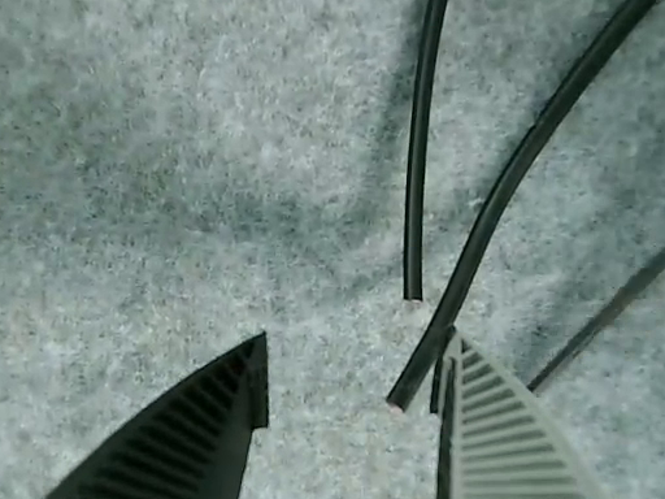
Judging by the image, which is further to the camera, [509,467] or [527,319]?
[527,319]

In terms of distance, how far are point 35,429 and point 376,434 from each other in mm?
97

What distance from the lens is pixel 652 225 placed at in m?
0.151

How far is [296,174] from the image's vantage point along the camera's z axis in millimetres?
148

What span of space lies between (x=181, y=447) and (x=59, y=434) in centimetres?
9.0

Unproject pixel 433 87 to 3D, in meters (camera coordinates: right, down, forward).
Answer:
(0.024, -0.039, 0.144)

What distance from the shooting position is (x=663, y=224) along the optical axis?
0.151 metres

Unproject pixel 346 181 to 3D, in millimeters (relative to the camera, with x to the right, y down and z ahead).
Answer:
(3, -17, 148)

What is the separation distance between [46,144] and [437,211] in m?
0.100

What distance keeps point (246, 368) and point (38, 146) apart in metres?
0.081

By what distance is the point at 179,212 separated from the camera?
0.149 metres

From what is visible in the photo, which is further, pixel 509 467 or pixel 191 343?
pixel 191 343

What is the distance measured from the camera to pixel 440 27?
13.9cm

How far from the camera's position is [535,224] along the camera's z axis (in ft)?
0.494

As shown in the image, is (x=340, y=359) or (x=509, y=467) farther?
(x=340, y=359)

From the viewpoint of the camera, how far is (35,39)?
141 mm

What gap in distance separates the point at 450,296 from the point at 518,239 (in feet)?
0.075

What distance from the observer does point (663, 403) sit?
16.1cm

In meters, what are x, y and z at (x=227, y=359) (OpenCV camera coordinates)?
(-0.021, 0.022, 0.117)

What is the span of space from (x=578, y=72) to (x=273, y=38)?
0.072 metres

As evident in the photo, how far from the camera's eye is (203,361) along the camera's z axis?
0.520 ft
